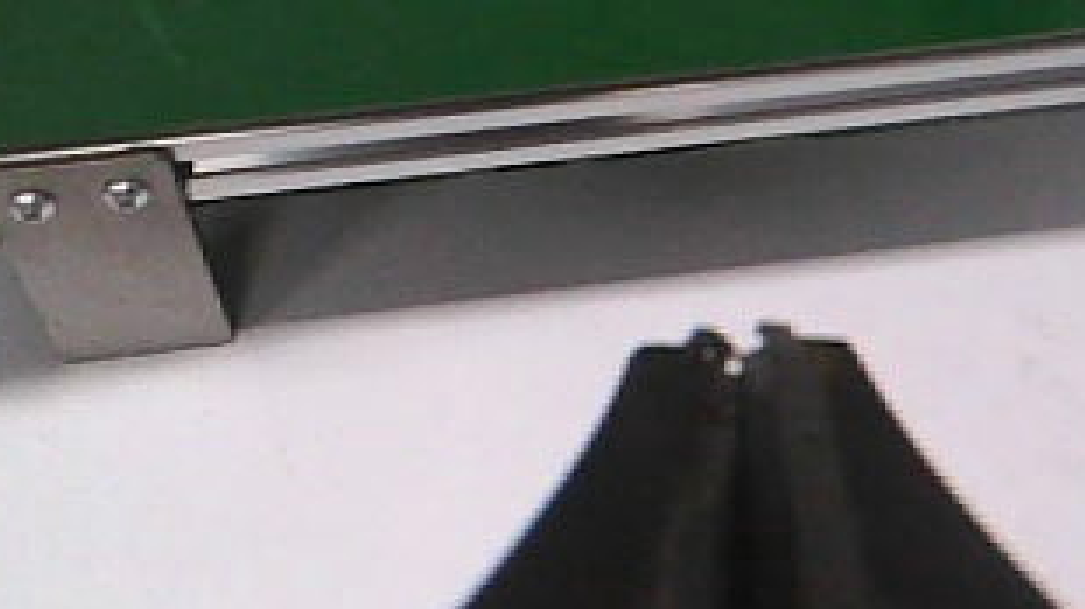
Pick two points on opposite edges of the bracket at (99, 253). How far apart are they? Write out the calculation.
True size: about 3.7 cm
Endpoints: (17, 282), (193, 222)
Size in the image = sqrt((193 - 17)^2 + (282 - 222)^2) = 186 px
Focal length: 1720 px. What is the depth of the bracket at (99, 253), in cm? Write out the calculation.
Distance from the camera = focal length * true size / size in the image = 1720 * 3.7 / 186 = 34.2 cm
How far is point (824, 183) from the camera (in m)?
0.391
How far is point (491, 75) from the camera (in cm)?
31.2
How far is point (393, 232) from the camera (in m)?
0.376
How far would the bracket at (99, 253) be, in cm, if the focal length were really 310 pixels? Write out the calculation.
Distance from the camera = focal length * true size / size in the image = 310 * 3.7 / 186 = 6.2 cm
